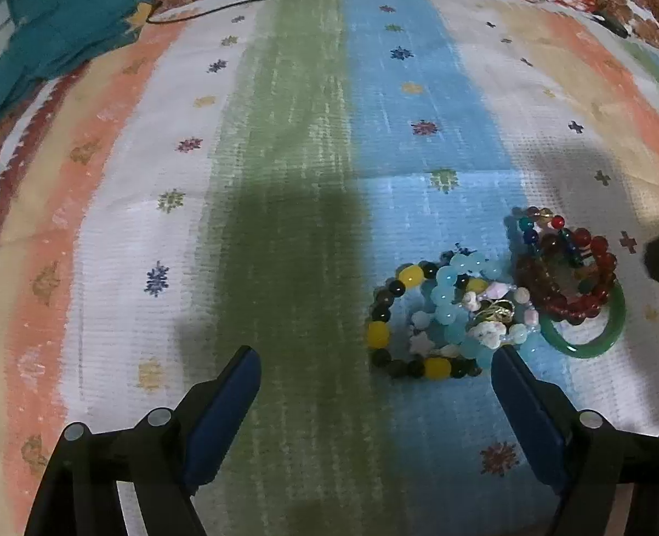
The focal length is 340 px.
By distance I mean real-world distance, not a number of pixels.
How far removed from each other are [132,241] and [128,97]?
204mm

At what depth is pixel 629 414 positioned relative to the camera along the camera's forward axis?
5.20 inches

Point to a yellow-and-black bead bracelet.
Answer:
(382,331)

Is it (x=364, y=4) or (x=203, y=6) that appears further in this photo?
(x=203, y=6)

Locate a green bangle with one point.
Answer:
(590, 340)

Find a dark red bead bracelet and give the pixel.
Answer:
[574,285]

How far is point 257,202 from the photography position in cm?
21.4

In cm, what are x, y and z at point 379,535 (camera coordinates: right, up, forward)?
(1.9, -13.1, 12.6)

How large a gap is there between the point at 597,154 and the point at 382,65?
21.3 cm

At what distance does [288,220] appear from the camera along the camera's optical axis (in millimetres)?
207

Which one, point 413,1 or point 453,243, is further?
point 413,1

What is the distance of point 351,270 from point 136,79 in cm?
34.8

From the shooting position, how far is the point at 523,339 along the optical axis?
0.16 metres

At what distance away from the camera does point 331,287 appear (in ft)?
0.61

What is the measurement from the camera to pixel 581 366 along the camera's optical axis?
6.00 inches

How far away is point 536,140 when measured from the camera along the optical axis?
0.22 meters

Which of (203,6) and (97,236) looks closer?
(97,236)

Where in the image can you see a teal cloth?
(69,27)

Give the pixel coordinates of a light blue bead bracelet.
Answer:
(453,296)

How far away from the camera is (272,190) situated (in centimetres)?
21.8

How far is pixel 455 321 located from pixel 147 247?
198mm

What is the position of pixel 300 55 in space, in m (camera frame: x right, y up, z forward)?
(-0.036, 0.209, 0.287)

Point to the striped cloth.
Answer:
[289,120]
